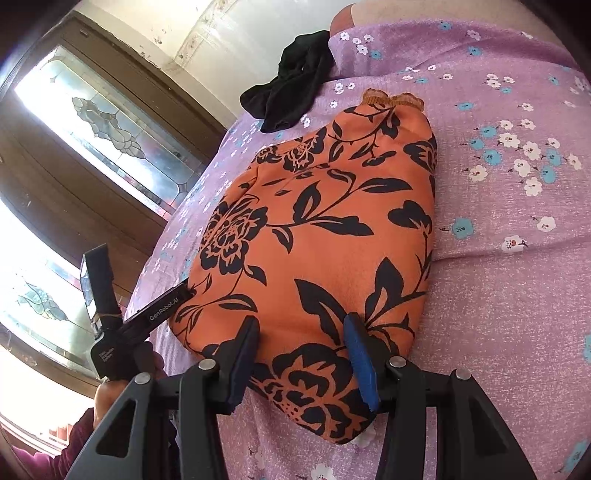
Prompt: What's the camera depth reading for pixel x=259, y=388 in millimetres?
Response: 121 mm.

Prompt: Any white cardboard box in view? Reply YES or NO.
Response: NO.

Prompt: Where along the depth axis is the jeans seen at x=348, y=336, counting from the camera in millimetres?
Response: No jeans in this image.

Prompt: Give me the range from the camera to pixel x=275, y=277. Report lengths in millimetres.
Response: 141 mm.

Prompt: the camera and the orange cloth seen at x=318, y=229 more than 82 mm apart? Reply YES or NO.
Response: YES.

